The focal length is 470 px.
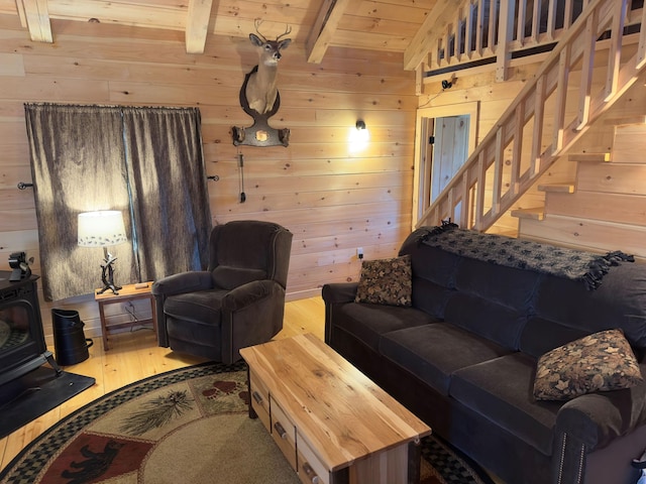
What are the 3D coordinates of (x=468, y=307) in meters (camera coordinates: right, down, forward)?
(0.89, 0.40, 2.88)

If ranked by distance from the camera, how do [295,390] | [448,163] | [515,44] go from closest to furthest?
[295,390]
[515,44]
[448,163]

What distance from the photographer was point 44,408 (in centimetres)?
284

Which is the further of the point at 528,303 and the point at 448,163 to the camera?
the point at 448,163

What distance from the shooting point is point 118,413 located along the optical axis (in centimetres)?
279

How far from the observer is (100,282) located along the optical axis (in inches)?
149

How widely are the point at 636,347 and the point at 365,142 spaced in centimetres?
324

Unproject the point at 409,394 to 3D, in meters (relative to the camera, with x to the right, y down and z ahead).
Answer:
(0.48, 0.85, 2.62)

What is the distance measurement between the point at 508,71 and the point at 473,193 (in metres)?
1.11

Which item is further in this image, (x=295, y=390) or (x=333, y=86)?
(x=333, y=86)

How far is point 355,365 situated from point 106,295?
76.3 inches

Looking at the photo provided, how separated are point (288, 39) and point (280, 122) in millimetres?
905

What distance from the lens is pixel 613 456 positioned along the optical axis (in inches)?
71.9

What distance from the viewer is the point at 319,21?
4031 millimetres

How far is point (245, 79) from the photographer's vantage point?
4.15m

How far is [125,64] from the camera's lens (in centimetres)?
370

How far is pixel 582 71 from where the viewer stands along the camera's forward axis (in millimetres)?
2750

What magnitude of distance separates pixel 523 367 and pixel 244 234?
230 cm

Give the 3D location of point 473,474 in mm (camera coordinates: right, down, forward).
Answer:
(728, 1122, 2283)

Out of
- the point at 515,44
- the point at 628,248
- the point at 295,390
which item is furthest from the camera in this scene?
the point at 515,44

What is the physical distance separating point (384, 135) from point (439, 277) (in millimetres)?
2224

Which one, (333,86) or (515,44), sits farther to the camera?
(333,86)

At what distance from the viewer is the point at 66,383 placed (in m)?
3.13
